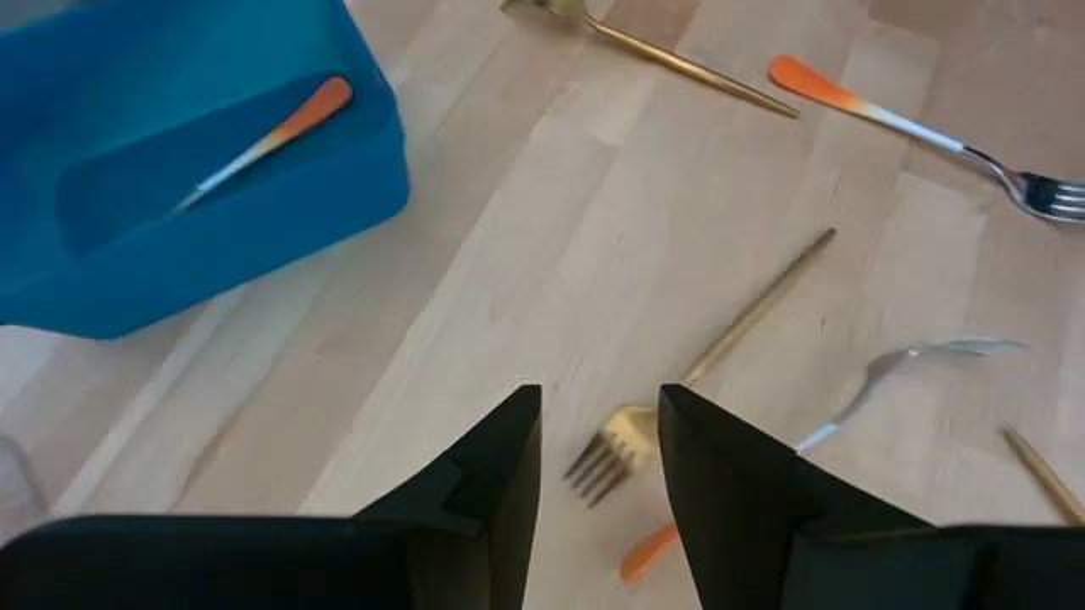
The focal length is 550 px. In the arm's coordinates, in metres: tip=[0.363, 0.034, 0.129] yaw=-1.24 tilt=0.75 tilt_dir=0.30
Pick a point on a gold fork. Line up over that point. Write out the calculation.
Gold fork: at (614, 449)
Where the gripper would land: (563, 478)
Error right in the image ≈ 0.022 m
Error up in the image ≈ 0.012 m
Image right, in the arm's axes = (cos(yaw), sin(yaw)) = (cos(-1.24), sin(-1.24)) = (0.325, -0.946)
Image up, in the arm's axes = (-sin(yaw), cos(yaw)) = (0.946, 0.325)
Move = error right × image right + error up × image up = 0.022 × (0.325, -0.946) + 0.012 × (0.946, 0.325) = (0.019, -0.017) m
Goal = tip + move = (0.363, 0.034) + (0.019, -0.017) = (0.382, 0.017) m
Length of the move = √(0.019² + (-0.017)²) = 0.025 m
Already lined up (within 0.02 m)? 0.025 ≥ 0.02, so no
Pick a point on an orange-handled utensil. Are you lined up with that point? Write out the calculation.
Orange-handled utensil: at (263, 144)
Where the gripper would land: (563, 478)
Error right in the image ≈ -0.156 m
Error up in the image ≈ 0.166 m
Image right, in the arm's axes = (cos(yaw), sin(yaw)) = (cos(-1.24), sin(-1.24)) = (0.325, -0.946)
Image up, in the arm's axes = (-sin(yaw), cos(yaw)) = (0.946, 0.325)
Move = error right × image right + error up × image up = -0.156 × (0.325, -0.946) + 0.166 × (0.946, 0.325) = (0.106, 0.202) m
Goal = tip + move = (0.363, 0.034) + (0.106, 0.202) = (0.469, 0.236) m
Length of the move = √(0.106² + 0.202²) = 0.228 m
Lined up (within 0.02 m)? 0.228 ≥ 0.02, so no
